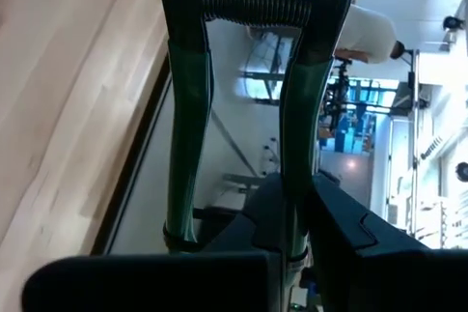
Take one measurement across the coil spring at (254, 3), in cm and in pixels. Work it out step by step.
True span ≈ 2.7 cm
Edges: (202, 3), (309, 5)
Span in the image = √((309 - 202)² + (5 - 3)²) = 107 px
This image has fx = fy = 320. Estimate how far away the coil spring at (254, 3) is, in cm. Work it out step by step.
Distance = focal length · true span / span in the image = 320 · 2.7 / 107 = 8.1 cm
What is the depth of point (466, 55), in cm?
412.3
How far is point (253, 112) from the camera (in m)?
3.789
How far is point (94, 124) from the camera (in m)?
0.407
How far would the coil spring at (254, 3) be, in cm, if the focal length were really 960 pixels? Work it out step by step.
Distance = focal length · true span / span in the image = 960 · 2.7 / 107 = 24.2 cm
